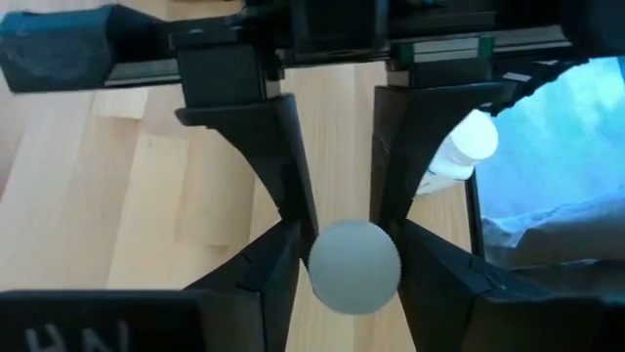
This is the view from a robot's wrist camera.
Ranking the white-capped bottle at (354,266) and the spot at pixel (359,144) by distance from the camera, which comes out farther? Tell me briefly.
The spot at pixel (359,144) is more distant.
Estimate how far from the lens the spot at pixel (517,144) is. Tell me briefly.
Roughly 1.464m from the viewpoint.
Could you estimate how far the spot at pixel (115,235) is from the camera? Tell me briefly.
The spot at pixel (115,235) sits about 0.275m away.
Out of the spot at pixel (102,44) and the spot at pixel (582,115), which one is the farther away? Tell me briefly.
That would be the spot at pixel (582,115).
